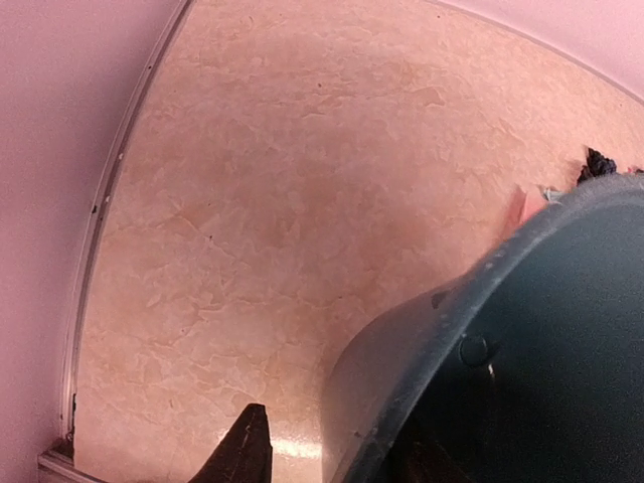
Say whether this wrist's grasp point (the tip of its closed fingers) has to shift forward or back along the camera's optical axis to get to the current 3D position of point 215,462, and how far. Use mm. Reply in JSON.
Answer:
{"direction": "back", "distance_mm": 30}

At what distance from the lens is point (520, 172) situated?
394mm

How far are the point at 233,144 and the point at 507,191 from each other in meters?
0.320

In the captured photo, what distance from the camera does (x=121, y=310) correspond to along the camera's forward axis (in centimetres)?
31.5

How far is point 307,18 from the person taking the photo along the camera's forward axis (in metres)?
0.408

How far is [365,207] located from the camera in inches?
14.25

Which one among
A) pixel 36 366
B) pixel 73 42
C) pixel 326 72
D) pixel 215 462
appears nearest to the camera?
pixel 215 462

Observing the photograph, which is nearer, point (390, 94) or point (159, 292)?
point (159, 292)

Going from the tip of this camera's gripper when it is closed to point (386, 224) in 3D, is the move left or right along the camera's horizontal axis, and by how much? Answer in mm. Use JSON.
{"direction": "right", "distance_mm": 64}

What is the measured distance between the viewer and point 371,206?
0.363 meters

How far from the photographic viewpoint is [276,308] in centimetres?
33.3

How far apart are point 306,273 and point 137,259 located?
0.173 meters

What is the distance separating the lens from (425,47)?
16.44 inches

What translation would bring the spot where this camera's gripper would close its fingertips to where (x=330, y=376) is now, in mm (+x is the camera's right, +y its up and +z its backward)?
(6, -75, -222)

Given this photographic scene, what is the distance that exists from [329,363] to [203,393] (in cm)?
12.6

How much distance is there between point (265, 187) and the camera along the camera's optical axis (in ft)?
1.166

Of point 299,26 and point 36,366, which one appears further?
point 299,26

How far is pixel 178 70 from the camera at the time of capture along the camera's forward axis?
374mm

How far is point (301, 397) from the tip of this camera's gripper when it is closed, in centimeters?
24.5

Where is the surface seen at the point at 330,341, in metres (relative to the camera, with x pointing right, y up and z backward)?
(0.007, -0.095, -0.332)

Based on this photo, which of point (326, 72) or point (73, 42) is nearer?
point (73, 42)

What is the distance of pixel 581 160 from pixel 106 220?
62.2 cm

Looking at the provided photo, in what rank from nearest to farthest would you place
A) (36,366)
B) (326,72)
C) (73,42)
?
(73,42) < (36,366) < (326,72)

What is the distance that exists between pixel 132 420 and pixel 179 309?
13.0 centimetres

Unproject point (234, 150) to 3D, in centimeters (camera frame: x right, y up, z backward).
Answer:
(-9.3, 9.7, -36.0)

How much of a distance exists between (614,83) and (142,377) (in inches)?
34.43

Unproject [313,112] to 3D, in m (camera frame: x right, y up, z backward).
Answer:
(-0.011, 0.144, -0.378)
